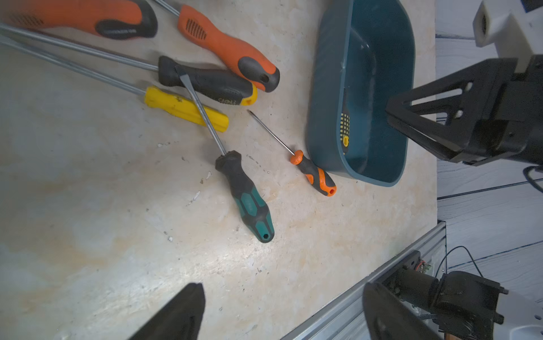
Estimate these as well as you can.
What lateral direction in this image must the small orange screwdriver at 315,174 travel to become aligned with the gripper?
Answer: left
Right or left — which way should the gripper go to back away from the loose teal screwdriver at 247,194?
Answer: right
